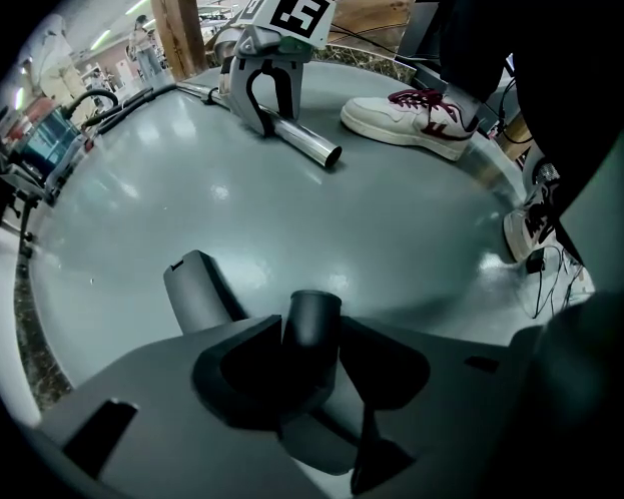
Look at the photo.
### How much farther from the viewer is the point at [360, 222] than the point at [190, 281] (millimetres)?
Approximately 56 mm.

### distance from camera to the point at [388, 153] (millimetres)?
Approximately 212 mm.

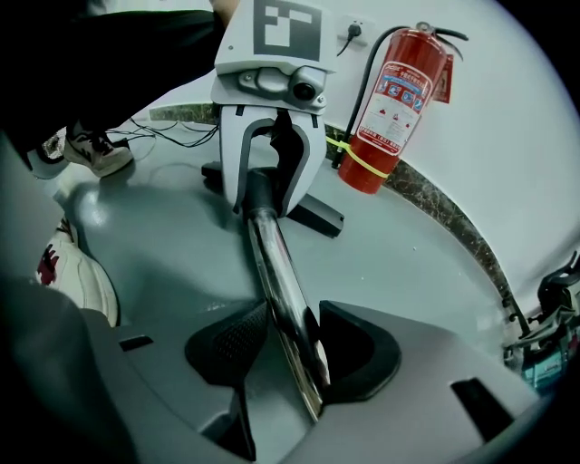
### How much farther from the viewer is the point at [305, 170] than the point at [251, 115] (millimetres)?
Approximately 42 mm.

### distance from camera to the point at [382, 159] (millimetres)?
Approximately 258 mm.

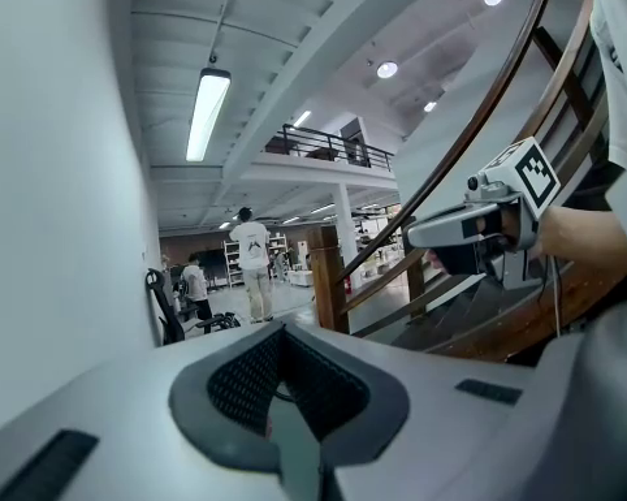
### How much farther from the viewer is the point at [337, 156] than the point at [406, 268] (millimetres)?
Approximately 3626 mm.

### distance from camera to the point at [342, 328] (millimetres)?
Approximately 1421 mm.

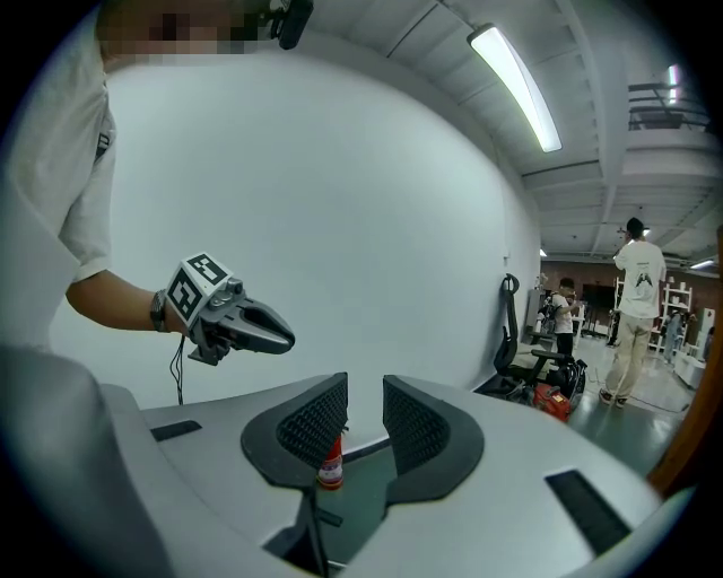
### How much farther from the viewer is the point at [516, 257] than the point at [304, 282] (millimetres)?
Approximately 878 mm.

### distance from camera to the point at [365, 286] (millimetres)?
Approximately 690 mm.

